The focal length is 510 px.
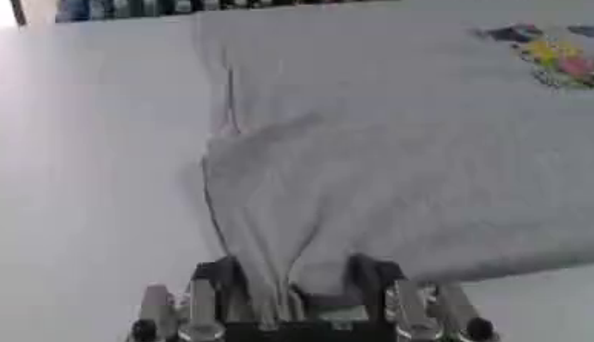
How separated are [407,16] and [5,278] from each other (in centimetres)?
44.2

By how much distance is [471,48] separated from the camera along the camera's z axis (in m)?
0.453

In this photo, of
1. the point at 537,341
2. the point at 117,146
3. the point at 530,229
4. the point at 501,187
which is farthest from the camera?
the point at 117,146

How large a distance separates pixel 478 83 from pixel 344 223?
7.98 inches

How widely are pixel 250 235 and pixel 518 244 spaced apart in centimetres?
12.7

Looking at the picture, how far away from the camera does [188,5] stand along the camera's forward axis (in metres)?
1.244

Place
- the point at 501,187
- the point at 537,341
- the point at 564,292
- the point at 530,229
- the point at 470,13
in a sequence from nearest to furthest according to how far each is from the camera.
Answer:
the point at 537,341 < the point at 564,292 < the point at 530,229 < the point at 501,187 < the point at 470,13

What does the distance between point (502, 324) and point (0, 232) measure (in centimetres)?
23.8

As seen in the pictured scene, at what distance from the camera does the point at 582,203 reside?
27.6 centimetres

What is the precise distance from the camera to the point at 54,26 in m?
0.492

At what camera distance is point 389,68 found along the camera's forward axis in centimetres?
41.8

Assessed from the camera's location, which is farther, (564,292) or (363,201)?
(363,201)

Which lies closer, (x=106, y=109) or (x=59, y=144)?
(x=59, y=144)

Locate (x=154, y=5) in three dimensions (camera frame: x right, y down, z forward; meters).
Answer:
(-0.354, -0.410, 1.217)

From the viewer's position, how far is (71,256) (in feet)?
0.774

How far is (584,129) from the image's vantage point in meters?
0.341

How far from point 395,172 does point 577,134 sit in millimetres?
133

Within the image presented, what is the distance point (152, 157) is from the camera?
30.7cm

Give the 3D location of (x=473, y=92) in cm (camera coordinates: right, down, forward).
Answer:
(13.0, -5.9, 38.3)

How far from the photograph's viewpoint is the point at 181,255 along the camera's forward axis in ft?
0.784

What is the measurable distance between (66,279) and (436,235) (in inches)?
6.88

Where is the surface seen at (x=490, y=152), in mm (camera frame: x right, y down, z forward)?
(118, -12, 317)

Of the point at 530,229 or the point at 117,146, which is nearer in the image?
the point at 530,229
